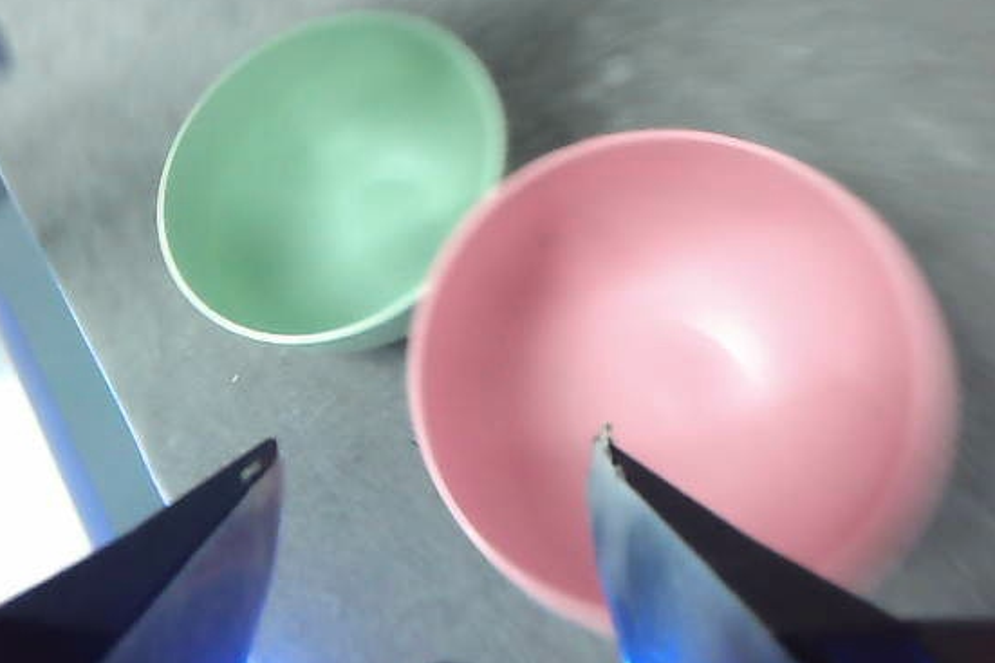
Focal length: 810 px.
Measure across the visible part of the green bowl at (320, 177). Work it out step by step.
True size ≈ 15.2 cm
Edge pixels: (231, 330), (421, 20)
Size in pixels = sqrt((421 - 231)^2 + (330 - 20)^2) = 364 px
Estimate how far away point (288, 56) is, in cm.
37.0
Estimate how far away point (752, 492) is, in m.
0.274
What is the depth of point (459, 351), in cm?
28.2
